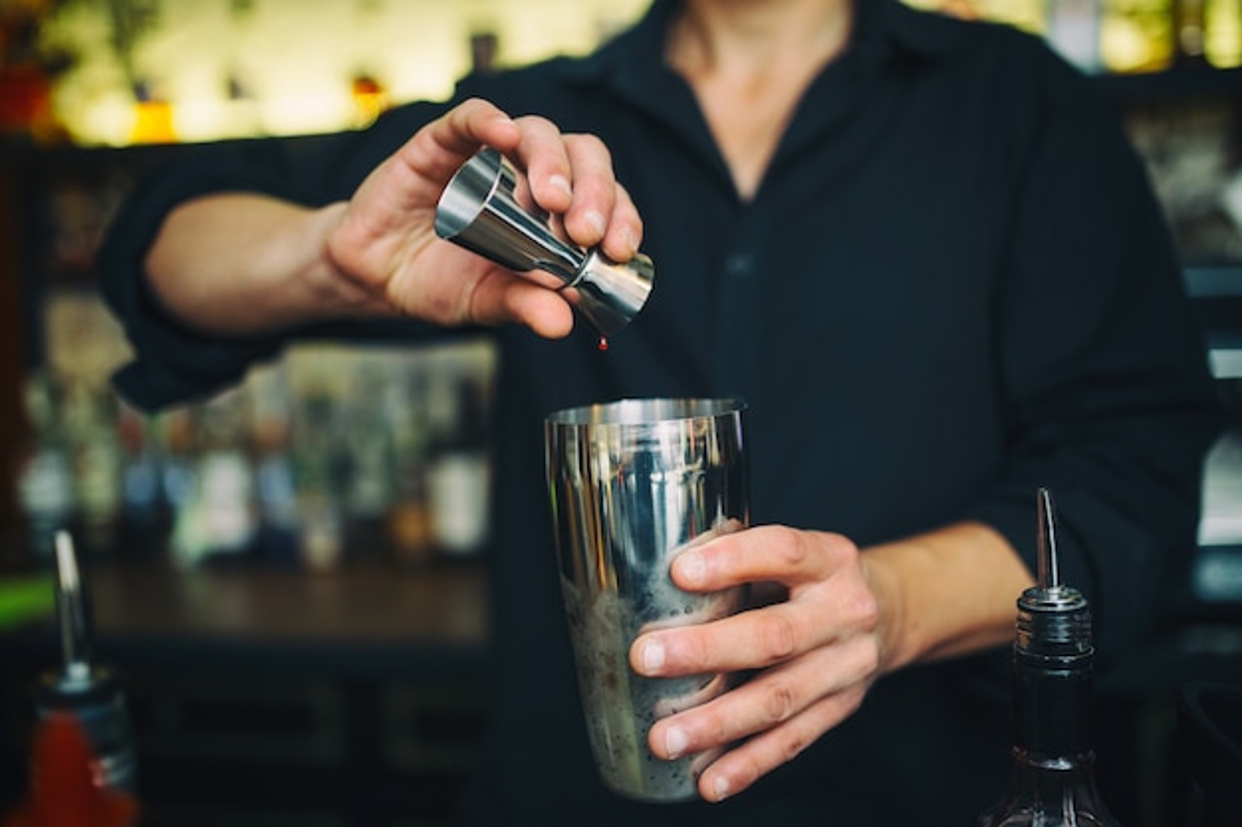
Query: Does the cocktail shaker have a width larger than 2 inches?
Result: Yes.
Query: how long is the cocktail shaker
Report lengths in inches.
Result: About 6.8 inches.
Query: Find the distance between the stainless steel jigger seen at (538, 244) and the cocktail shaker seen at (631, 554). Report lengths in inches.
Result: About 5.6 inches.
